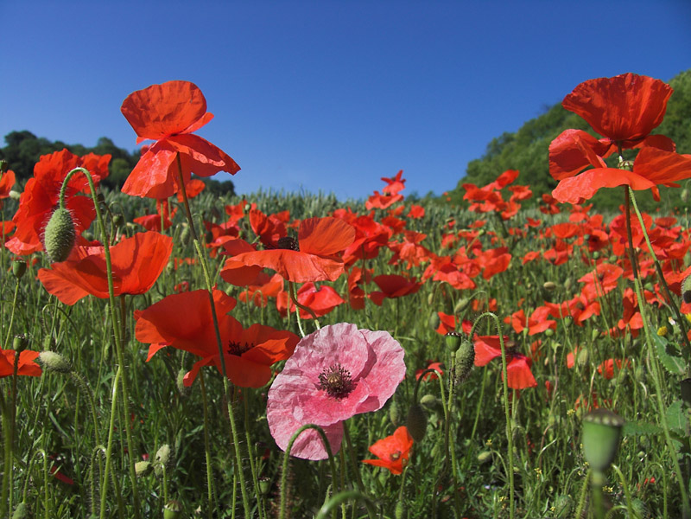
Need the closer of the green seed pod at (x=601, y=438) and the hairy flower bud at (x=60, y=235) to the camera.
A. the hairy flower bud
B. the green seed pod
B
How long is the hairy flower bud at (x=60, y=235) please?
0.022 meters.
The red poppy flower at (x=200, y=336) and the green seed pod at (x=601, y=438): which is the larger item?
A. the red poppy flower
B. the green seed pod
A
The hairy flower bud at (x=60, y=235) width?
0.013 meters.
